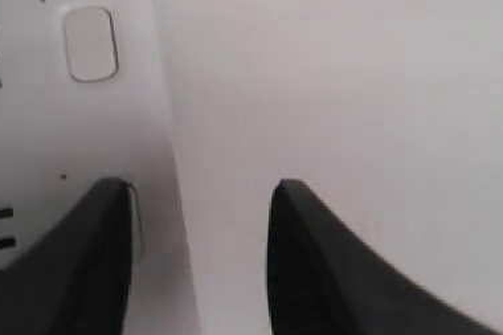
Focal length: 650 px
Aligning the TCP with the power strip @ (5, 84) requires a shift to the left.
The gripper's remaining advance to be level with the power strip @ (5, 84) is 0.043 m.
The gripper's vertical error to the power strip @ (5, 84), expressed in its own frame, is 0.018 m up.
